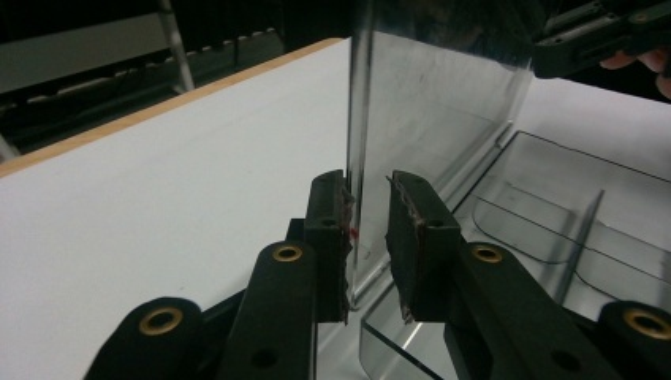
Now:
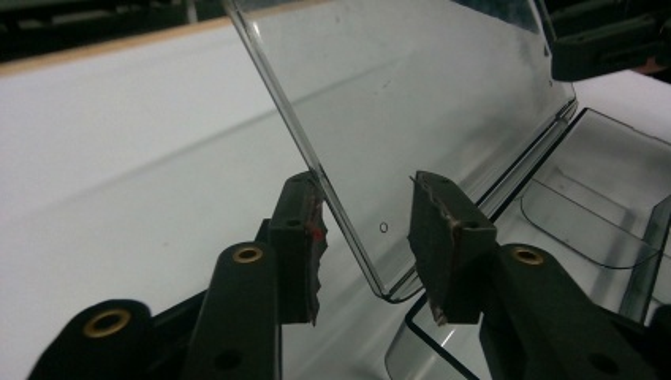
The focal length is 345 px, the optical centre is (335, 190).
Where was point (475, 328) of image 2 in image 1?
[440, 327]
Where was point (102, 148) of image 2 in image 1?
[121, 213]
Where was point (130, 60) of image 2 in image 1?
[136, 133]
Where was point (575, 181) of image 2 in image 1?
[524, 190]
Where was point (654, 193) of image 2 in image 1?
[586, 194]
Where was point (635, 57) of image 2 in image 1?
moved
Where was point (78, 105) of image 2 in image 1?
[97, 178]
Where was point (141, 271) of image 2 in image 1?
hidden
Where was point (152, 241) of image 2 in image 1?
[170, 286]
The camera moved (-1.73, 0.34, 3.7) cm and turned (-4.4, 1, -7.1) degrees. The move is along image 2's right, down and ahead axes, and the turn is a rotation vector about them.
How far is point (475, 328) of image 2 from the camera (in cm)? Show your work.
Same point in image 1: (440, 327)
Lens distortion: small
Without the rotation = (440, 327) rotated by (4.4, -1, 7.1) degrees = (415, 308)
Shift in x = 415 − 475 = -60 px
Pixels from centre = 415 − 335 = 80 px
Depth = (focal length × move right − pixels from centre × move ahead) / shift = (345 × (-1.73) − 80 × 3.7) / (-60) = (-596.85 − 296) / (-60) = -892.85 / (-60) = 14.9 cm
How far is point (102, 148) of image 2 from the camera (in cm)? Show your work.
Same point in image 1: (121, 213)
Lens distortion: small
Without the rotation = (121, 213) rotated by (4.4, -1, 7.1) degrees = (113, 159)
Shift in x = 113 − 102 = 11 px
Pixels from centre = 113 − 335 = -222 px
Depth = (focal length × move right − pixels from centre × move ahead) / shift = (345 × (-1.73) − (-222) × 3.7) / 11 = (-596.85 − (-821.4)) / 11 = 224.55 / 11 = 20.4 cm
